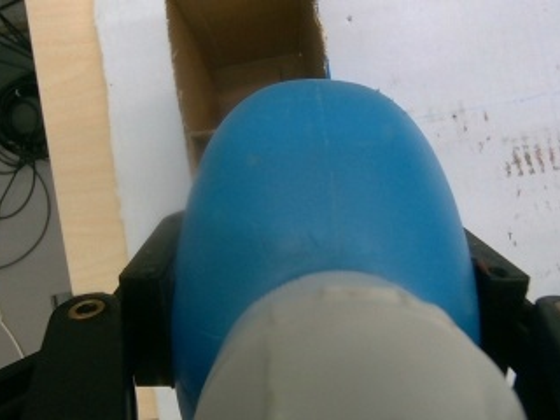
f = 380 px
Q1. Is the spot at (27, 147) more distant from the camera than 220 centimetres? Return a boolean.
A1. false

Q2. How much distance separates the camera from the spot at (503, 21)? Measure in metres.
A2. I'd say 0.395 metres.

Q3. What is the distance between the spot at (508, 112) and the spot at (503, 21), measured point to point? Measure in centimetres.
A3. They're about 9.3 centimetres apart.

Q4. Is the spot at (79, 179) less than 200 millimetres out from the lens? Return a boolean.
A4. false

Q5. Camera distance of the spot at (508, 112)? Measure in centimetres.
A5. Somewhere near 39.8 centimetres.

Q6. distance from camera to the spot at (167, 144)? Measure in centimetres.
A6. The camera is 41.9 centimetres from the spot at (167, 144).

